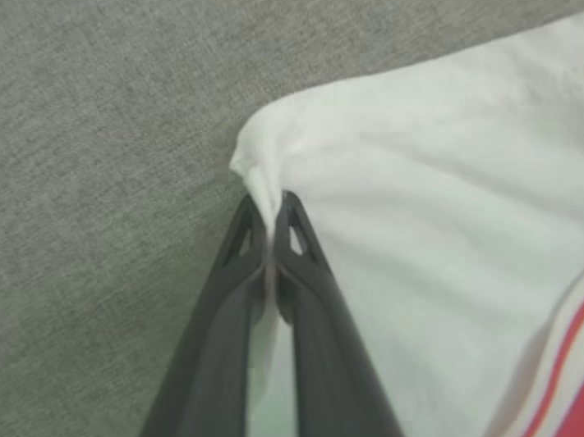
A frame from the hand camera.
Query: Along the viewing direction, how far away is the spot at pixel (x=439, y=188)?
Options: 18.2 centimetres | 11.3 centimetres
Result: 11.3 centimetres
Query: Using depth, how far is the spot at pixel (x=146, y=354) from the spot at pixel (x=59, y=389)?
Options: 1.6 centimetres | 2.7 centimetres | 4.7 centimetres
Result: 2.7 centimetres
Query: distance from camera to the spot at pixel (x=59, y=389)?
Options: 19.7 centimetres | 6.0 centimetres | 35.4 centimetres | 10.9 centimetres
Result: 10.9 centimetres
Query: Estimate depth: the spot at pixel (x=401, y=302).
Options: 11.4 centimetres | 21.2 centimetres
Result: 11.4 centimetres
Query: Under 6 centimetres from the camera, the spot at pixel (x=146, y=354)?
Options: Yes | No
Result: No
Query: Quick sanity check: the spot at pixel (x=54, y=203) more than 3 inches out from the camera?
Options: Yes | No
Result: Yes
